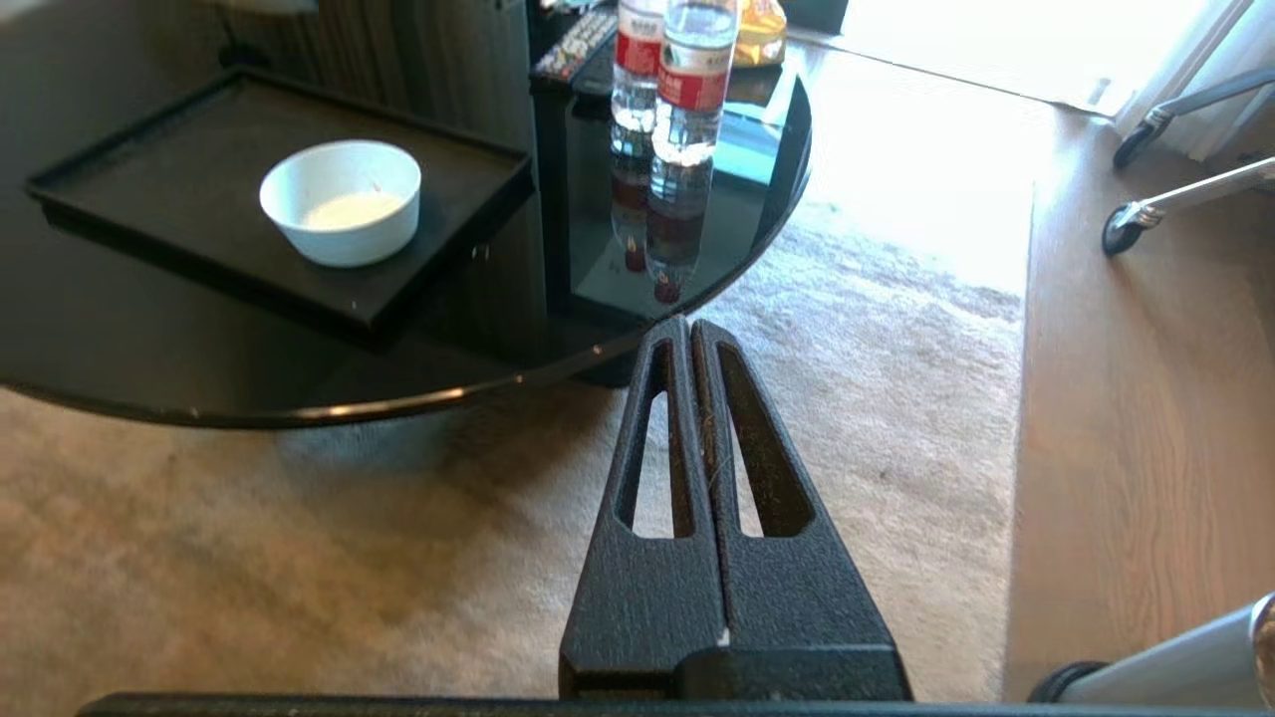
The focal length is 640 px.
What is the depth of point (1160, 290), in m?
1.20
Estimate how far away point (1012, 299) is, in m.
1.15
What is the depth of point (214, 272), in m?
0.50
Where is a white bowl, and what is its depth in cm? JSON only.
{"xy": [343, 187], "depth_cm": 55.1}
